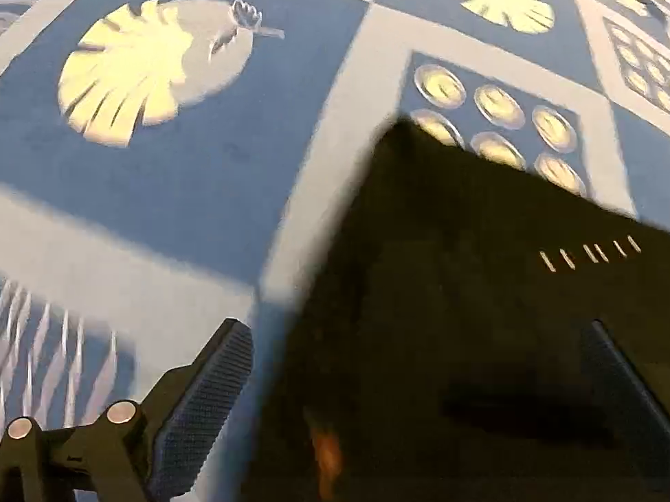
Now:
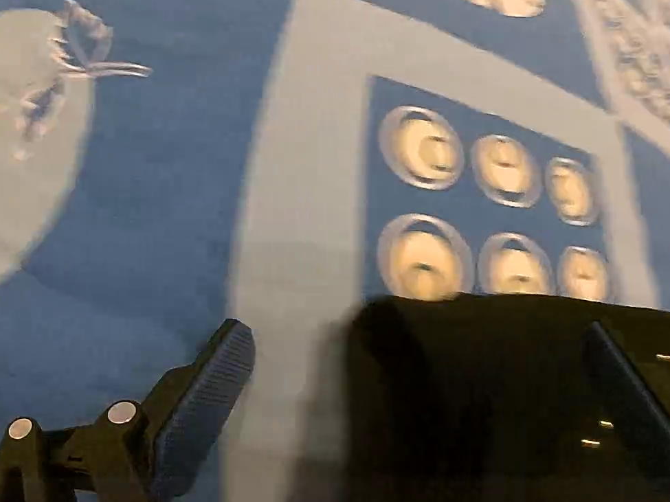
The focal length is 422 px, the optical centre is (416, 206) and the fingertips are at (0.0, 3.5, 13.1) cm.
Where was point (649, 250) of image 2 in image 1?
[632, 183]
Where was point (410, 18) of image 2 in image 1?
[442, 26]
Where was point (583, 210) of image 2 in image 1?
[564, 141]
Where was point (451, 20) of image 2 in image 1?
[473, 30]
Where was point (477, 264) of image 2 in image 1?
[468, 144]
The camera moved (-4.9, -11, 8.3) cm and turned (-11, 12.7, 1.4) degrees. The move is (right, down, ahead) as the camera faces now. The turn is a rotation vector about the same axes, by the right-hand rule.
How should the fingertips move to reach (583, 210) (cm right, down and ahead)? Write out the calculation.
Same point in image 1: (564, 141)
Lens distortion: small
Without the rotation = (564, 141) rotated by (11, -12.7, -1.4) degrees = (467, 57)
Disparity in y = 57 − 210 = -153 px
Pixels from centre = 57 − 206 = -149 px
Depth = (focal length × move down − pixels from centre × move ahead) ÷ disparity = (422 × (-11) − (-149) × 8.3) ÷ (-153) = (-4642 − (-1236.7)) ÷ (-153) = -3405.3 ÷ (-153) = 22.3 cm
Right of the camera ≈ 9.2 cm
Down from the camera ≈ 0.2 cm
From the fingertips = (right, down, depth) − fingertips = (9.2, 0.2, 22.3) − (0.0, 3.5, 13.1) = (9.2, -3.3, 9.2) cm
Would the fingertips close on that exact spot? no
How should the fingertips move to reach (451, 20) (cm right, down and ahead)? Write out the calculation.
Same point in image 1: (473, 30)
Lens distortion: too large to triangulate
Depth ≈ 22.0 cm
Right of the camera ≈ 2.0 cm
Down from the camera ≈ -10.4 cm
From the fingertips = (right, down, depth) − fingertips = (2.0, -10.4, 22.0) − (0.0, 3.5, 13.1) = (2.0, -13.9, 8.9) cm
Would the fingertips close on that exact spot? no
